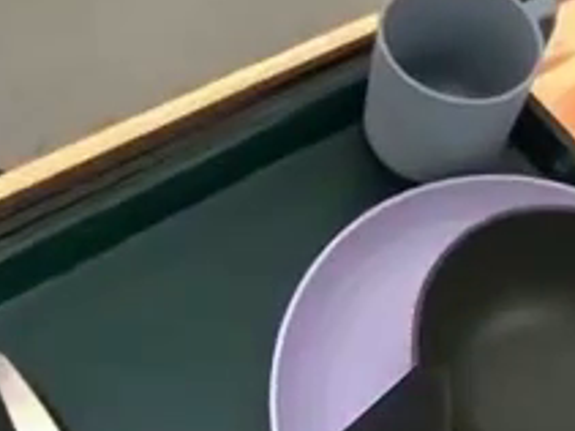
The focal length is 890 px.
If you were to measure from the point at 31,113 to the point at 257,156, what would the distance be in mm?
1179

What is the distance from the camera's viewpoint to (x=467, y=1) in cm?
47.4

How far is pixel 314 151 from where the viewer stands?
523 millimetres

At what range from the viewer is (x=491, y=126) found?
1.458ft

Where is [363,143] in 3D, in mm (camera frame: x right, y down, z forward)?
(47, -43, 528)

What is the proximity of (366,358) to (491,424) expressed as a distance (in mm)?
74

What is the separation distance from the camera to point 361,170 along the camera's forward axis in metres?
0.517

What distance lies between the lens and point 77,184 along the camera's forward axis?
499 mm

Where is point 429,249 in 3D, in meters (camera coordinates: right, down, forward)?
(0.076, 0.018, 0.466)

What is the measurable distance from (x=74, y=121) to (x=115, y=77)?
0.115 m

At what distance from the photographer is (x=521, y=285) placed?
16.33 inches

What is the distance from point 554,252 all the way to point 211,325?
178 millimetres

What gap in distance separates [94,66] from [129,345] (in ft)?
4.194

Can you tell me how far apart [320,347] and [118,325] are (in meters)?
0.104

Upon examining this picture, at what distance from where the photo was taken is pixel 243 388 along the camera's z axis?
44.6 cm

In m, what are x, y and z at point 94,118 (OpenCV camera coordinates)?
(-0.320, -0.164, 1.608)

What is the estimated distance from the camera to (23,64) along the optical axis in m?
1.666

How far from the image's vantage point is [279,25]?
68.46 inches
